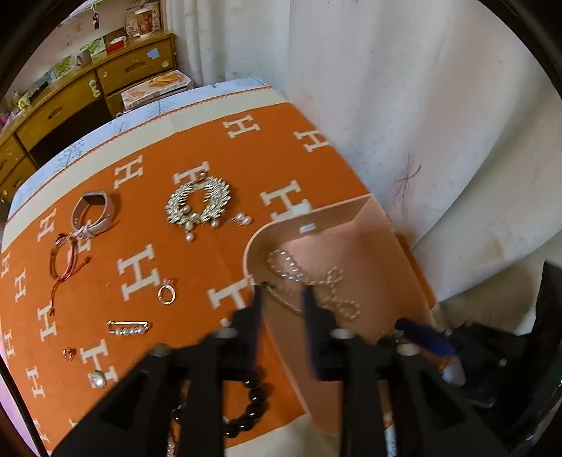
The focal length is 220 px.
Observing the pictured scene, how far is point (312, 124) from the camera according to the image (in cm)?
29.9

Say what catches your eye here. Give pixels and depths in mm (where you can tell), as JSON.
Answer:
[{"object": "pearl pin", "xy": [128, 329], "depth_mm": 153}, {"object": "pearl necklace", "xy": [334, 276]}, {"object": "leaf brooch", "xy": [198, 204], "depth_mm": 217}, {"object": "ring", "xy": [167, 294]}, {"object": "white curtain", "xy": [422, 105], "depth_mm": 154}, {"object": "round pearl earring", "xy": [97, 379]}]

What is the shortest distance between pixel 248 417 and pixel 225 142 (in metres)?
0.307

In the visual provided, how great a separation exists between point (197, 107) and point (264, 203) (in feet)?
0.765

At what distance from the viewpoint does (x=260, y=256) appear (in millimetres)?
182

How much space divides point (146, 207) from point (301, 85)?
0.921ft

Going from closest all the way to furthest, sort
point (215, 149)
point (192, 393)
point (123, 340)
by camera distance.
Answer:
1. point (192, 393)
2. point (123, 340)
3. point (215, 149)

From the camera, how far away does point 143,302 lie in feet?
0.549

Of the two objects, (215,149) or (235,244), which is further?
(215,149)

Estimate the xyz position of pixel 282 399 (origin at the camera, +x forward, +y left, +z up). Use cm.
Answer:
(14.7, -0.3, -13.7)

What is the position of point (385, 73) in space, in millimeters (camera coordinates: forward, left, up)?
(161, -114, 178)

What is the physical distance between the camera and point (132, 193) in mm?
215

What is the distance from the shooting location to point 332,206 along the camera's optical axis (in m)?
0.175

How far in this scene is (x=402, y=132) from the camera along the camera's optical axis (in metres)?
0.199

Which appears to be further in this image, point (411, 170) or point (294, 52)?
point (294, 52)

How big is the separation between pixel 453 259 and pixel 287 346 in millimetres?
181

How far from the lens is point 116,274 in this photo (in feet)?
0.569

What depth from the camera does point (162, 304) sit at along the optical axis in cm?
17.0
